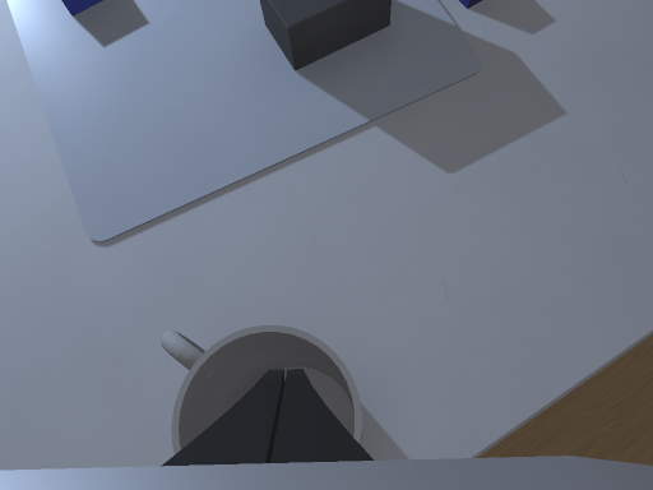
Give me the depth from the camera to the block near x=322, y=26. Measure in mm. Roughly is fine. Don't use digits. three hundred eighty-nine millimetres
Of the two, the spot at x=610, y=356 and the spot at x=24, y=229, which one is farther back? the spot at x=24, y=229
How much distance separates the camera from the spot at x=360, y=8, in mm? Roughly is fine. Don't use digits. three hundred ninety-three millimetres
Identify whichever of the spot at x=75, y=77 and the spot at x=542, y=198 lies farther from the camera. the spot at x=75, y=77
